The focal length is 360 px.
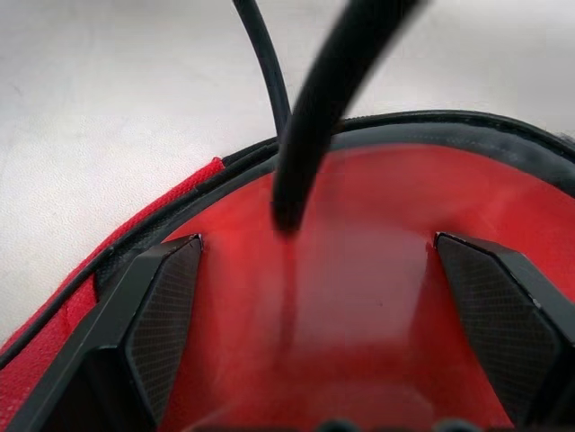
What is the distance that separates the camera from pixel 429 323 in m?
0.09

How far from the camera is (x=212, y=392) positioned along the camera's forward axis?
8.3 cm

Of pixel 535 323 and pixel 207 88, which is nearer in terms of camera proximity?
pixel 535 323

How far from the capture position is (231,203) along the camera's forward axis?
10.3cm

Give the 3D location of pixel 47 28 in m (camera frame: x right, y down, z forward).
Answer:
(-0.107, -0.085, 0.160)

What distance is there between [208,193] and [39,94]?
0.308ft

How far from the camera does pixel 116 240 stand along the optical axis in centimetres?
10.1

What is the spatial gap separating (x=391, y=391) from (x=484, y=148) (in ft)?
0.27

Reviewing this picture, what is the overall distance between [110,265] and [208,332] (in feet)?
0.11

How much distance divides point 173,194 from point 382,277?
7.3cm

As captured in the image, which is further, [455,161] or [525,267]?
[455,161]

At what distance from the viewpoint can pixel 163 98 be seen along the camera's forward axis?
143 millimetres

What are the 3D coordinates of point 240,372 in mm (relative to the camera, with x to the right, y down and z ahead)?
(-10, 38, 86)

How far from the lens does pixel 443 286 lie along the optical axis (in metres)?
0.10

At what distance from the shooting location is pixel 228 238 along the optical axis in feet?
0.33

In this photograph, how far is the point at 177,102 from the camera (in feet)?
0.47

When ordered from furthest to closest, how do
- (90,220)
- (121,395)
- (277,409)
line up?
(90,220)
(277,409)
(121,395)

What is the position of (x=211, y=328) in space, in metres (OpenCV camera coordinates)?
(-0.018, 0.029, 0.091)

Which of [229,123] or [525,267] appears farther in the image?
[229,123]

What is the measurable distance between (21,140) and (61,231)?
0.04 metres

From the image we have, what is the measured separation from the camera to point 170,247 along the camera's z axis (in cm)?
8.3

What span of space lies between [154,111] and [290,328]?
0.330ft

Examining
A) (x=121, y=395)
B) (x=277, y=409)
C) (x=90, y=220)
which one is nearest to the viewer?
(x=121, y=395)
